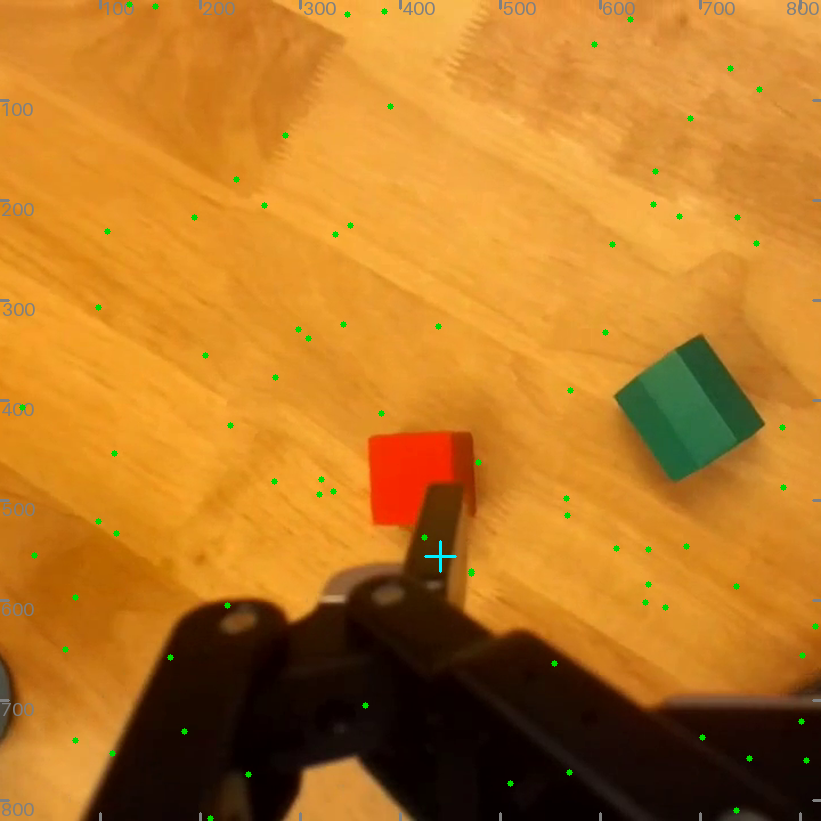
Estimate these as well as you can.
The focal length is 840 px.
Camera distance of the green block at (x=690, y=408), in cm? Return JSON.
{"result_cm": 27.7}

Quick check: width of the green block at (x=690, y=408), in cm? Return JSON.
{"result_cm": 3.7}

